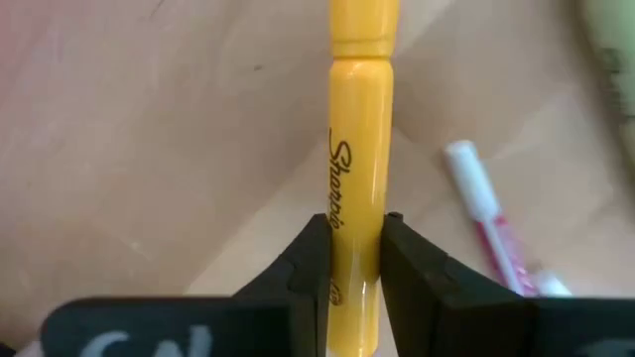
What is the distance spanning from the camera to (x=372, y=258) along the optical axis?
0.089m

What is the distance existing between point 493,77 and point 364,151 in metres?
0.058

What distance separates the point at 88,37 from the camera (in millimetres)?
98

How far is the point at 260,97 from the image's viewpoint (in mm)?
103

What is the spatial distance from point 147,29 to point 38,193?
0.073 meters

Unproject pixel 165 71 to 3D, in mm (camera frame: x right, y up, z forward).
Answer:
(-48, 33, 101)

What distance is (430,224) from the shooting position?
118 mm

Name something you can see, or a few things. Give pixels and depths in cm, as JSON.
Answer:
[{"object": "yellow Sharpie marker", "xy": [359, 169], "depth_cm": 8.1}]

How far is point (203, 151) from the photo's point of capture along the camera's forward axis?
0.356 feet

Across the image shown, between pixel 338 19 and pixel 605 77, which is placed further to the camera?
pixel 605 77

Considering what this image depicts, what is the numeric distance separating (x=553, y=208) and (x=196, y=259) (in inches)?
5.26

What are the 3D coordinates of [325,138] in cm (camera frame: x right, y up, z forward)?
(0.3, 1.3, 10.7)

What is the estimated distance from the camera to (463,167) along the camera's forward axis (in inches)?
4.31

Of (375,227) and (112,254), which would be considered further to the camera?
(112,254)

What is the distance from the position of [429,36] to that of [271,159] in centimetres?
6.4

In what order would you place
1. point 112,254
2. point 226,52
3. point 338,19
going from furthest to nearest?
point 112,254, point 226,52, point 338,19

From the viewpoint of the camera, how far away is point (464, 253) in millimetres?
122

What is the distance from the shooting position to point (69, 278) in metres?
0.126
